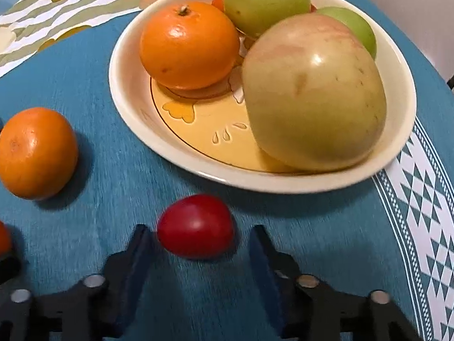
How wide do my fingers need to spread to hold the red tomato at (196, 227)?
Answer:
Best guess: 1.3 in.
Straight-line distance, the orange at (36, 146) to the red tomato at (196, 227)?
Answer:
Approximately 3.7 in.
